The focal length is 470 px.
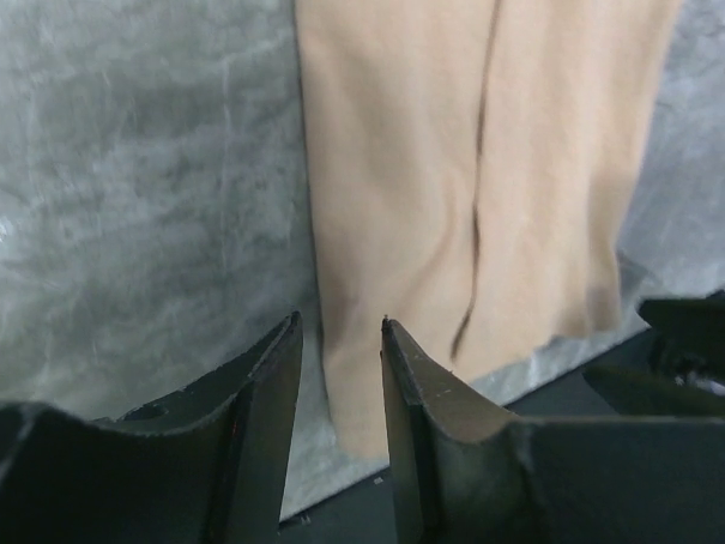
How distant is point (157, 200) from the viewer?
137mm

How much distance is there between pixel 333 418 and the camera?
0.201 metres

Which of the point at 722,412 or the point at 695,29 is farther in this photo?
the point at 695,29

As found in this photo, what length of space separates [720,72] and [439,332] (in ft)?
0.844

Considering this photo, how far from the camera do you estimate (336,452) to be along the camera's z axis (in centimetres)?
21.4

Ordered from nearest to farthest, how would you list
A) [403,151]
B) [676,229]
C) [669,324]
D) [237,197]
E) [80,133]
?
[80,133], [237,197], [403,151], [669,324], [676,229]

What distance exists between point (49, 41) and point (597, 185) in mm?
233

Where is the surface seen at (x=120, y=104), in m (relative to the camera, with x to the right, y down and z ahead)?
(-0.065, -0.045, 0.124)

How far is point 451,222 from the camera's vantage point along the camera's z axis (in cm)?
19.3

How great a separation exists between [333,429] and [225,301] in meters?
0.084

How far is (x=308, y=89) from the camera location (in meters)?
0.151

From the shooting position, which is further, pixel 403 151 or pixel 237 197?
pixel 403 151

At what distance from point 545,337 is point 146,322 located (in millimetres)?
196

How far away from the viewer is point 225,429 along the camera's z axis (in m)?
0.070

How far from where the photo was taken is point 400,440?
8.7 cm

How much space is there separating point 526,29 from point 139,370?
0.197 m

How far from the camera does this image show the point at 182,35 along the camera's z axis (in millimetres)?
127

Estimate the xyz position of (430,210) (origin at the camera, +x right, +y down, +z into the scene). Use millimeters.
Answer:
(27, -24, 185)

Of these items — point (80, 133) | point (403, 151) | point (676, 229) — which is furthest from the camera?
point (676, 229)

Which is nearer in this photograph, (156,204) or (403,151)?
(156,204)

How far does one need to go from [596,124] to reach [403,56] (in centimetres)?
11.7

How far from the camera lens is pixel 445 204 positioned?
19.0 cm

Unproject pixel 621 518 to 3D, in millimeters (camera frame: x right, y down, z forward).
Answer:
(16, 16, 30)
